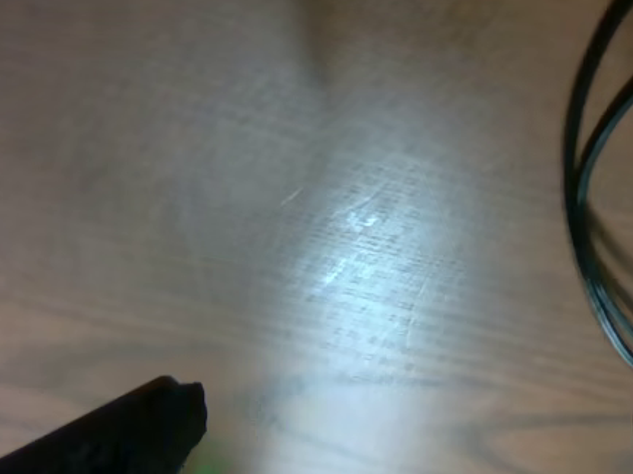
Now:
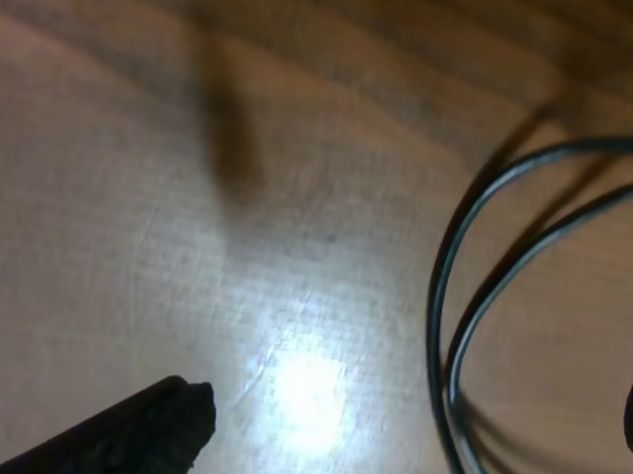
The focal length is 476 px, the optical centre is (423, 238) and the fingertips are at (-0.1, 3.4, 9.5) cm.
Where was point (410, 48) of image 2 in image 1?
out of view
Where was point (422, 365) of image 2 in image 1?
[557, 166]
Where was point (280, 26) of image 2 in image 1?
out of view
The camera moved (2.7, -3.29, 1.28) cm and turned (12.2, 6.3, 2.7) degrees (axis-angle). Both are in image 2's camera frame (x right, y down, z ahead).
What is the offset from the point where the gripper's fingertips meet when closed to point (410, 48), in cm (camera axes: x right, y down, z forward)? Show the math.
Same point in image 1: out of view, so can't triangulate
Depth ≈ 12.3 cm
Right of the camera = (x − centre x) × depth / focal length = (410 − 423) × 12.3 / 476 = -0.3 cm
Down from the camera = (y − centre y) × depth / focal length = (48 − 238) × 12.3 / 476 = -4.9 cm
Offset = (right, down, depth) − fingertips = (-0.3, -4.9, 12.3) − (-0.1, 3.4, 9.5) = (-0.2, -8.3, 2.8) cm
Would the fingertips close on that exact spot? no
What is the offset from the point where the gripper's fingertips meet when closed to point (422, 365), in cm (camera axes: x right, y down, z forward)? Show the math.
Same point in image 1: (557, 166)
Lens distortion: small
Corrected for the turn = (557, 166) rotated by (-12.2, -6.3, -2.7) degrees = (500, 264)
Parallax in y = 264 − 365 = -101 px
Pixels from centre = 264 − 238 = 26 px
Depth = (focal length × move down − pixels from centre × move ahead) / parallax = (476 × (-3.29) − 26 × 1.28) / (-101) = (-1566.04 − 33.28) / (-101) = -1599.32 / (-101) = 15.8 cm
Right of the camera = (x − centre x) × depth / focal length = (422 − 423) × 15.8 / 476 = 0.0 cm
Down from the camera = (y − centre y) × depth / focal length = (365 − 238) × 15.8 / 476 = 4.2 cm
Offset = (right, down, depth) − fingertips = (0.0, 4.2, 15.8) − (-0.1, 3.4, 9.5) = (0.1, 0.8, 6.3) cm
Would the fingertips close on that exact spot? no
